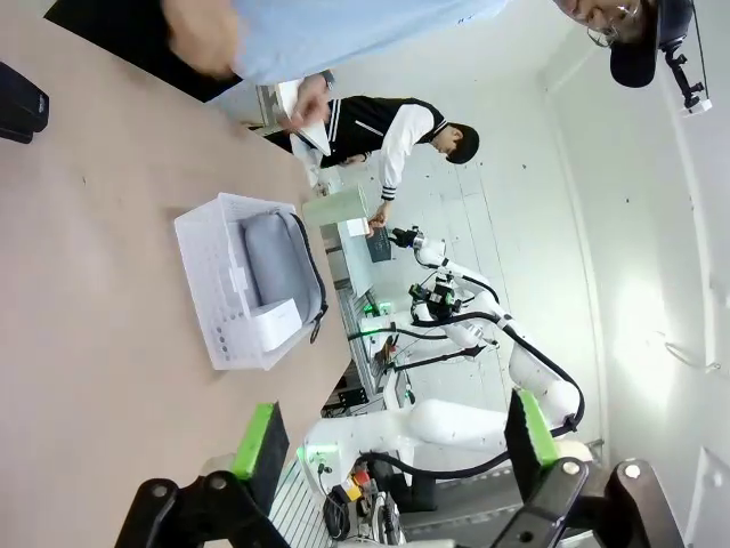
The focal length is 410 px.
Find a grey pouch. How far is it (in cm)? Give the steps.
Pixel: (275, 236)
Endpoints: (266, 213), (302, 323)
Apparent span = √((302 − 266)² + (323 − 213)²) = 116 px
Physical span ≈ 18.4 cm
Depth = focal length × physical span ÷ apparent span = 410 × 18.4 ÷ 116 = 65.0 cm
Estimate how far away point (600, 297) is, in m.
3.010
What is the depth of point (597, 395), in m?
3.206
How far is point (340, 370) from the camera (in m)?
1.040
